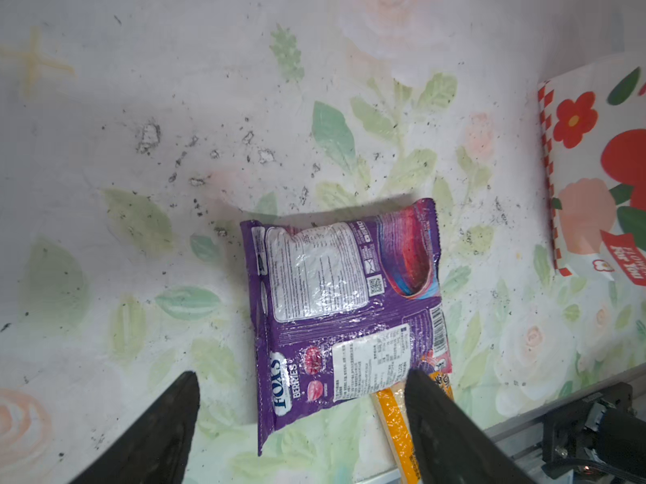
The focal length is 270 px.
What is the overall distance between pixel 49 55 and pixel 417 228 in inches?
9.31

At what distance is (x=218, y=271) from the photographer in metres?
0.167

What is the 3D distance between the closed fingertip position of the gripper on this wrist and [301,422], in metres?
0.126

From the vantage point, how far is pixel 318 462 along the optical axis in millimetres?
207

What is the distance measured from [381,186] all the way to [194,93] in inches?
5.67

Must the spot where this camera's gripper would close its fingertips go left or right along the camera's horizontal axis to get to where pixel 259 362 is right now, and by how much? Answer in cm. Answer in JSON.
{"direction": "left", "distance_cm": 3.1}

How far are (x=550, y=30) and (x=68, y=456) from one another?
1.772ft

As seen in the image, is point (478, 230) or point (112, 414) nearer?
point (112, 414)

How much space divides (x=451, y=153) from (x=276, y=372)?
8.85 inches

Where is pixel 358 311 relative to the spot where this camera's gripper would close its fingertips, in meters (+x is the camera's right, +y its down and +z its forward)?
(0.028, -0.006, 0.081)

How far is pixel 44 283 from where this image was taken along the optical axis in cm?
13.0

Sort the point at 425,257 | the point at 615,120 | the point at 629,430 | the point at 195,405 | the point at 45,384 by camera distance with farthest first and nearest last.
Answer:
the point at 629,430 > the point at 615,120 > the point at 425,257 > the point at 45,384 > the point at 195,405

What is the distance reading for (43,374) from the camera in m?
0.132

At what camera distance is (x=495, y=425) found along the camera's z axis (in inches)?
11.78

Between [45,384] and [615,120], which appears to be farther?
[615,120]

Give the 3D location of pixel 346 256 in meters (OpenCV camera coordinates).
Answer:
(0.014, 0.008, 0.177)

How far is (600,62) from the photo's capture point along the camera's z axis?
246 mm

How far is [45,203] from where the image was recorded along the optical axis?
128 millimetres

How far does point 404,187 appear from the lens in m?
0.229

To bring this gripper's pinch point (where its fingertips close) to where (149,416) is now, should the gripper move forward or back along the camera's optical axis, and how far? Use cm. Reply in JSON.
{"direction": "back", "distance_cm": 2.5}

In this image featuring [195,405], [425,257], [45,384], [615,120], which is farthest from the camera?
[615,120]

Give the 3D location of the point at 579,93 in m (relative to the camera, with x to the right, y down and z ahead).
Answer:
(0.235, -0.128, 0.263)

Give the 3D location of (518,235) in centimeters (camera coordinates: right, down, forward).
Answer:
(20.5, -0.7, 30.1)

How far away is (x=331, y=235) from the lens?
179 millimetres

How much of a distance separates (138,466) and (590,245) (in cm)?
37.0

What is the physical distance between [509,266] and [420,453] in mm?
265

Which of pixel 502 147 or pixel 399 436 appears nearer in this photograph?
pixel 399 436
